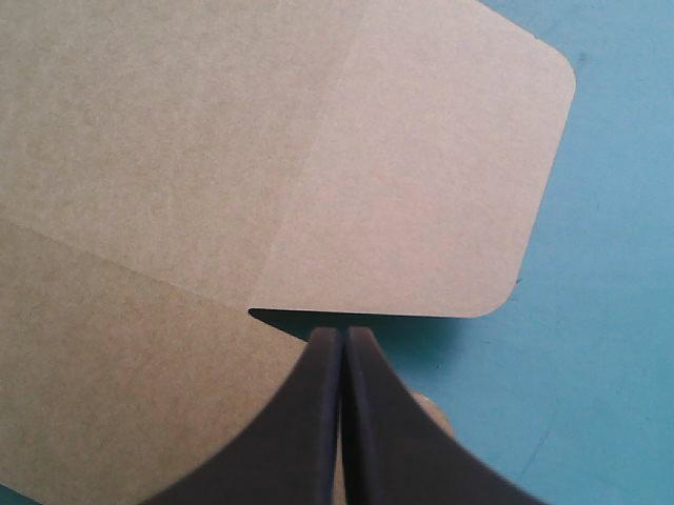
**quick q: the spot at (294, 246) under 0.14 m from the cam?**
Nope

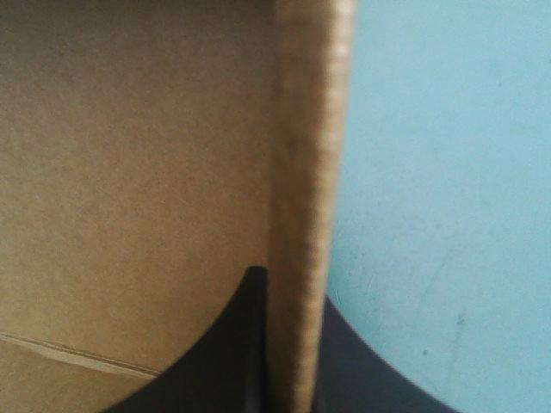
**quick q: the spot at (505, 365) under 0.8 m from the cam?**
Yep

